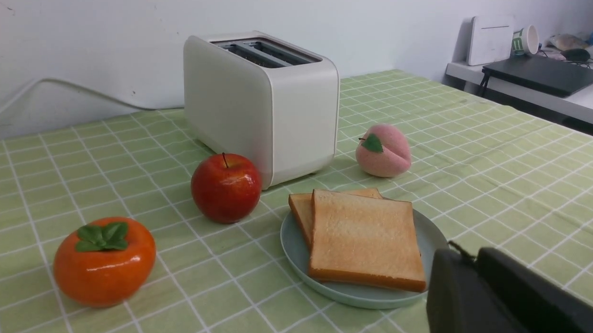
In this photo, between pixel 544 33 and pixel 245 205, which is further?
pixel 544 33

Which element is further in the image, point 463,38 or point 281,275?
point 463,38

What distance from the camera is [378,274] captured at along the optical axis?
1.313ft

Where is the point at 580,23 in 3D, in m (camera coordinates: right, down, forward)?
(1.130, -0.573, 1.706)

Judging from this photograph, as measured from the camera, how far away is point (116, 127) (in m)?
0.71

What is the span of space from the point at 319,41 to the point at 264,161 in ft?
1.73

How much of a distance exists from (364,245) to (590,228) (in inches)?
13.12

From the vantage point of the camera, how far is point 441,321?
10.4cm

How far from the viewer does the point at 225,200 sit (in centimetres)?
47.1

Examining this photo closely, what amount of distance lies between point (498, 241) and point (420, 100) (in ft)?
1.69

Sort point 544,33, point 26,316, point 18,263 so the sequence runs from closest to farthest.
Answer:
point 26,316 < point 18,263 < point 544,33

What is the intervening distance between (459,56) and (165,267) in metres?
1.16

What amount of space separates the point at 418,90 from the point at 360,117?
10.75 inches

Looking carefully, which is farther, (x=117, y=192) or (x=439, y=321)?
(x=117, y=192)

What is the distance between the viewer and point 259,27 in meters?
0.86

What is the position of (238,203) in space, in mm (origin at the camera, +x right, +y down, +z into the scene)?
(-65, 41, 478)

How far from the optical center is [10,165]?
23.04 inches

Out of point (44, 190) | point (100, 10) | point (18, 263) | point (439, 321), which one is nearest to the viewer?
point (439, 321)

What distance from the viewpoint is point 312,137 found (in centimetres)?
55.6

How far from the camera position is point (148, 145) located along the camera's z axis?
662 mm

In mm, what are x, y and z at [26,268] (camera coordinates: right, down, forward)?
(-258, 98, 415)

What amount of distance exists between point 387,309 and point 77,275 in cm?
26.8

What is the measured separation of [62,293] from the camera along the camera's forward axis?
0.39m
